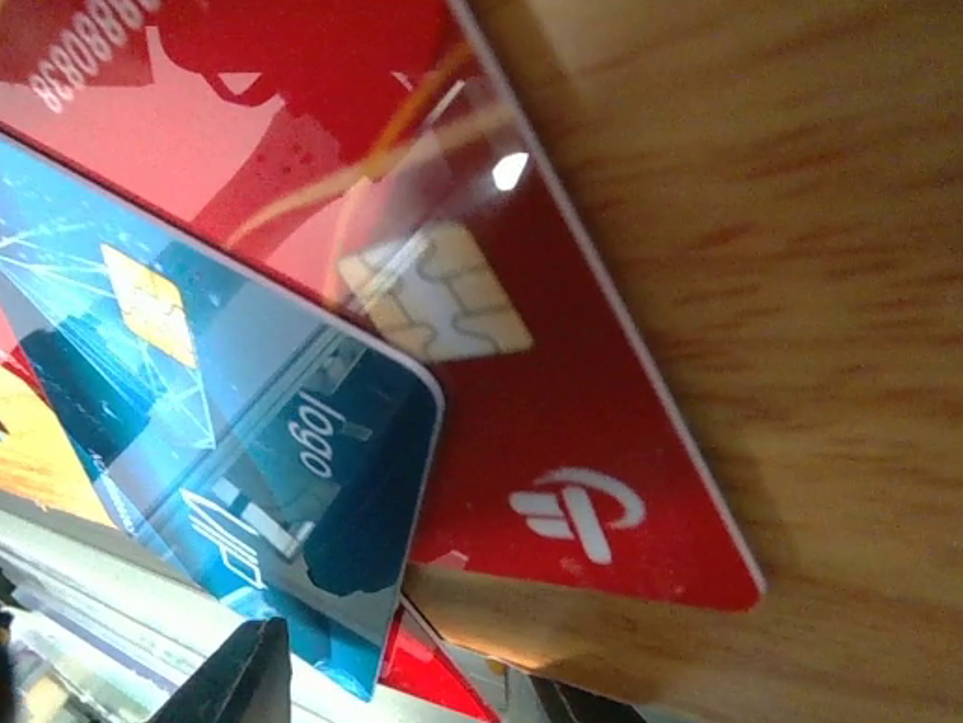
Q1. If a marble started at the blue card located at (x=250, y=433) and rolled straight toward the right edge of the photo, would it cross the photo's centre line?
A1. yes

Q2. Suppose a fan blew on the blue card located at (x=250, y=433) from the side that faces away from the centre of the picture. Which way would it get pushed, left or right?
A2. right

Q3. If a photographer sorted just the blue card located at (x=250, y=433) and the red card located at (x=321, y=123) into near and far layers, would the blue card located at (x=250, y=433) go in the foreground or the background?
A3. the background

